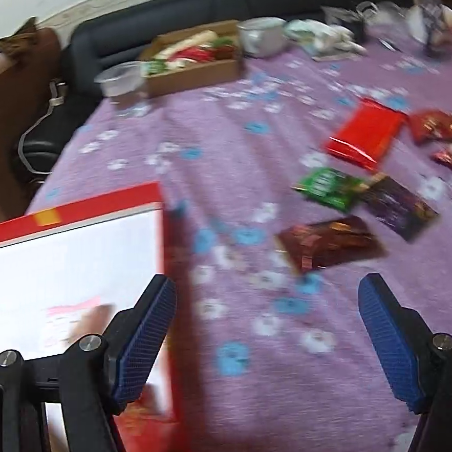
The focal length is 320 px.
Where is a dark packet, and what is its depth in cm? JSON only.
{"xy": [405, 206], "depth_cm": 23.9}
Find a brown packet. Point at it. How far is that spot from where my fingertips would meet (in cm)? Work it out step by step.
Where the fingertips would meet: at (265, 277), depth ~ 13.1 cm
Brown packet: at (331, 244), depth ~ 21.4 cm
Ahead = object depth - fingertip depth = 21.4 - 13.1 = 8.3 cm
Right of the fingertips ~ 4.6 cm
Down from the fingertips ~ -0.1 cm
Straight-line distance = sqrt(ahead**2 + right**2 + down**2) = sqrt(8.3**2 + 4.6**2 + (-0.1)**2) = 9.5 cm
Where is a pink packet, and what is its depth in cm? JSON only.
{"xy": [70, 318], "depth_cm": 19.1}
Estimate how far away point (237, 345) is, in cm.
17.8
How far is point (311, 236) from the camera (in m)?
0.220
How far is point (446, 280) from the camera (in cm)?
18.9
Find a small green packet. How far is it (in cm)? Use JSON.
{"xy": [328, 188], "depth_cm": 25.5}
